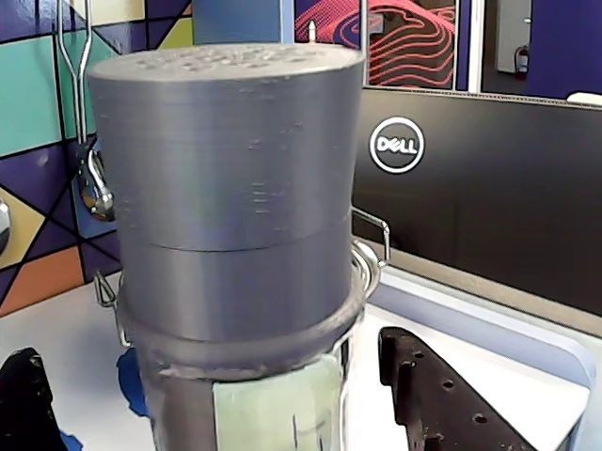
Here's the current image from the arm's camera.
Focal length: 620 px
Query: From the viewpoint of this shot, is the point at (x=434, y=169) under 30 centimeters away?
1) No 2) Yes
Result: 1
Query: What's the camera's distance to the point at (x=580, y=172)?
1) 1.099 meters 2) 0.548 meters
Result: 2
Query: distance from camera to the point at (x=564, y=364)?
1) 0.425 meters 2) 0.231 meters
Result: 2
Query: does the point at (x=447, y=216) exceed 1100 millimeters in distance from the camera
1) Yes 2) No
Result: 2
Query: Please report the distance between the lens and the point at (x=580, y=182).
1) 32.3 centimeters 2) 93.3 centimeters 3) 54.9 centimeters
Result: 3
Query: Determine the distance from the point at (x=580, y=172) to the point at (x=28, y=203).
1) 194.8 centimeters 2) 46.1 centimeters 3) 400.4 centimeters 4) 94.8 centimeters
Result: 2
